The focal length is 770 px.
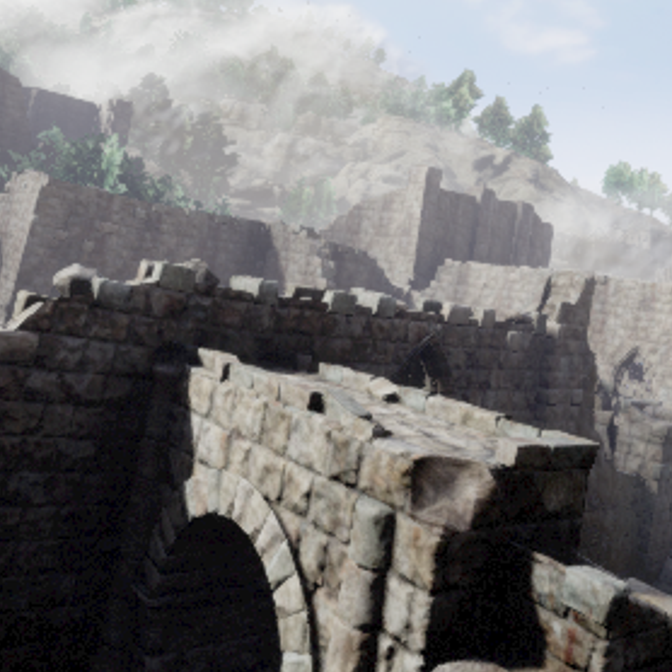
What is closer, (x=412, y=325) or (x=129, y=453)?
(x=129, y=453)

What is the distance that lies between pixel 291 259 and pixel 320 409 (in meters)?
25.8

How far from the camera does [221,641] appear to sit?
1112 cm

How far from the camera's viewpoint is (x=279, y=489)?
860 cm

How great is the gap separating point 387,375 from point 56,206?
1945cm

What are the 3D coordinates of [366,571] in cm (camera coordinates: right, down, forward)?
(30, 200, 719)

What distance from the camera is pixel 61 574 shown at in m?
10.7

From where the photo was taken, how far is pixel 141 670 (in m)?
10.6

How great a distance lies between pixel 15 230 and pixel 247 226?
960 cm

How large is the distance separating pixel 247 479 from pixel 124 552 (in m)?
2.71

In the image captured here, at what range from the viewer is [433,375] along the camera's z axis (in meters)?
15.0

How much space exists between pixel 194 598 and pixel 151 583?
58 cm

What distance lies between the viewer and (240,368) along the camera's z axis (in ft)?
31.2

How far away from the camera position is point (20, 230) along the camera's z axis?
95.3 feet

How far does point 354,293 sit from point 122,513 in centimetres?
473

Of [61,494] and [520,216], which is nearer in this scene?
[61,494]

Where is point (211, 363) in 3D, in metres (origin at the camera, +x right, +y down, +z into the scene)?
(-1.59, 0.29, 10.48)

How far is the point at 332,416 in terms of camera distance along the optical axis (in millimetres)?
8286

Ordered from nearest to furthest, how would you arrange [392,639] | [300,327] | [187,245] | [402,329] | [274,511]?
[392,639]
[274,511]
[300,327]
[402,329]
[187,245]

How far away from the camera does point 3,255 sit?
102 ft

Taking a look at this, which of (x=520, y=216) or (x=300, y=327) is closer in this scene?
(x=300, y=327)

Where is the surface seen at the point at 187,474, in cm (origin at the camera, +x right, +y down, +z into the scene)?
(-180, 164, 1020)

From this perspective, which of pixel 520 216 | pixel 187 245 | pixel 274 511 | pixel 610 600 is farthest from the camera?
pixel 520 216
